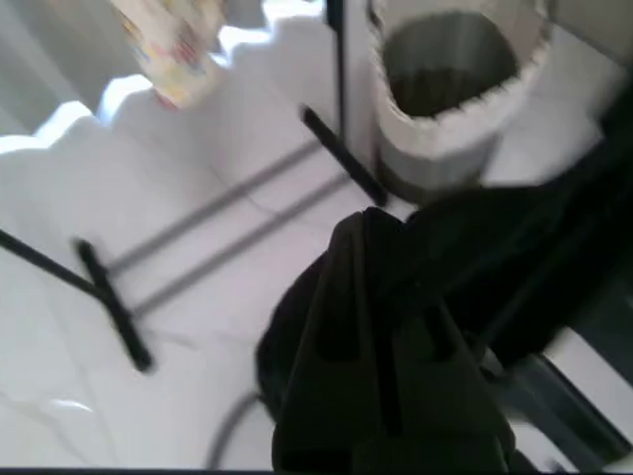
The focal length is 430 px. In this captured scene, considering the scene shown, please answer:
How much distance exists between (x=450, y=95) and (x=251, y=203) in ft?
2.053

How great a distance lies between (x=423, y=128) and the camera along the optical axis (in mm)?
735

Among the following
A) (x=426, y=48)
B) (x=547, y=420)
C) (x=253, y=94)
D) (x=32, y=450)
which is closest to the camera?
(x=547, y=420)

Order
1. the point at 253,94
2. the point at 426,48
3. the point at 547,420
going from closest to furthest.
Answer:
the point at 547,420
the point at 426,48
the point at 253,94

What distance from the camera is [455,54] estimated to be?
111.7cm

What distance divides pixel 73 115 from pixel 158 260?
563mm

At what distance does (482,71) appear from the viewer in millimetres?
1086

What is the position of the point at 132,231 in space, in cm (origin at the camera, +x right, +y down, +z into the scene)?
(-48.6, -1.5, 115.0)

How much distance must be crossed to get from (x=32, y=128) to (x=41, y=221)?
0.963 ft

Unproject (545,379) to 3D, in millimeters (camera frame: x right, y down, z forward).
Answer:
(265, 165, 489)

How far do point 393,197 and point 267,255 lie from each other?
1.197 ft

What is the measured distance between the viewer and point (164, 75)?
0.511 m

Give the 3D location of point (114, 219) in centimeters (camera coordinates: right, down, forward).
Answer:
(-54.2, -4.7, 116.5)

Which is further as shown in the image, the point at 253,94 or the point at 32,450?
the point at 253,94

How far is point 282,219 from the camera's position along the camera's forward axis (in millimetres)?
1140

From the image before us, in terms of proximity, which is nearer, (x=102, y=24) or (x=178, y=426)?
(x=178, y=426)

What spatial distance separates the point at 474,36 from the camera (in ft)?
3.470

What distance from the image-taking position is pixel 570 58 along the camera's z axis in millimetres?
1330

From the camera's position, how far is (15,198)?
1.200 m

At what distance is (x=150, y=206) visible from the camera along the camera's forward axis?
1179mm

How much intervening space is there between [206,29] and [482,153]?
612mm

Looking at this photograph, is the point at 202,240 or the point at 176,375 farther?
the point at 202,240

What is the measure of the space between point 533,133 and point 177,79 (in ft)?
3.466
